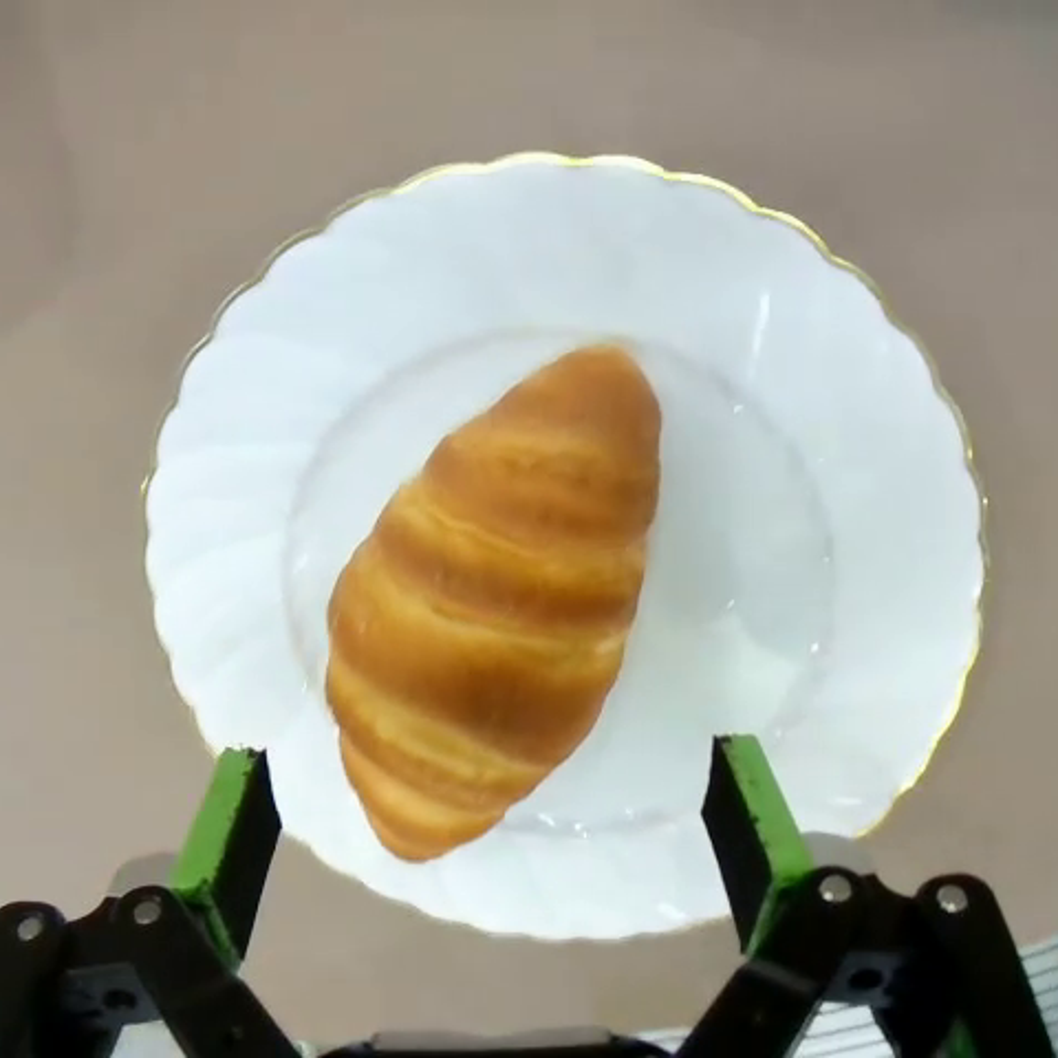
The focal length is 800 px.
<question>How wide is the bread at 494,598, for grasping purposes? Roughly is fine.</question>
<answer>65 millimetres</answer>
